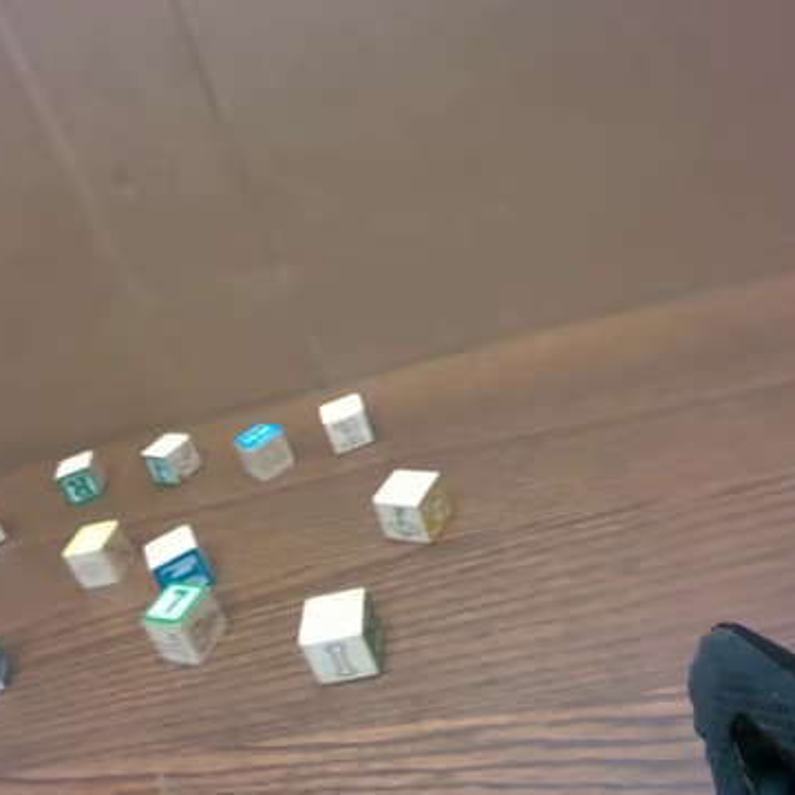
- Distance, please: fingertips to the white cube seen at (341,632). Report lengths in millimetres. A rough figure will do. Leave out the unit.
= 243
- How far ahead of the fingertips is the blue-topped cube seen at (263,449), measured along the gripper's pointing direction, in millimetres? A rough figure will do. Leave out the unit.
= 392
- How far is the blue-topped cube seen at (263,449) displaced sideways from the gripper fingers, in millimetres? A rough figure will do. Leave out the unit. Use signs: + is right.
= -68
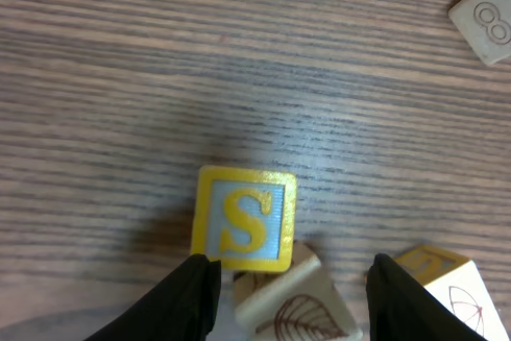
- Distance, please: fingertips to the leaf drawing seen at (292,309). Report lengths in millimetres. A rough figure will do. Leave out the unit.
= 14
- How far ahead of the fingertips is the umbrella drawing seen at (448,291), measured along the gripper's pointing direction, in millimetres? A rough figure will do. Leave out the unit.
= 7
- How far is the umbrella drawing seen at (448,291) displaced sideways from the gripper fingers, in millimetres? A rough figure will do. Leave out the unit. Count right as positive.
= +55
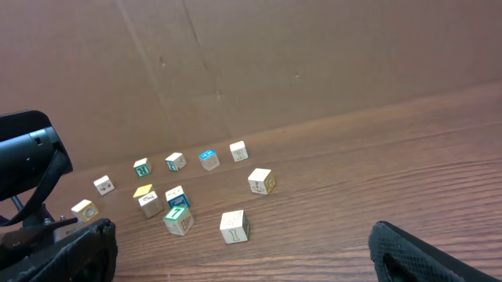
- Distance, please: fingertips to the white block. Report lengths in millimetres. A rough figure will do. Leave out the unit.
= 244
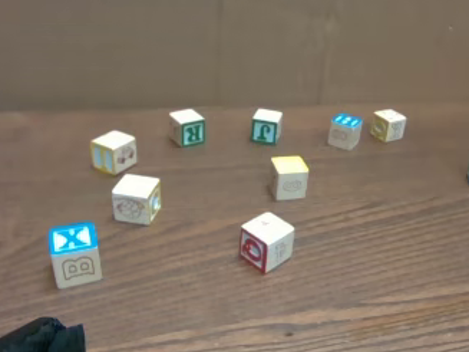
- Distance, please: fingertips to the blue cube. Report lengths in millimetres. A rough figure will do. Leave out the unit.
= 269
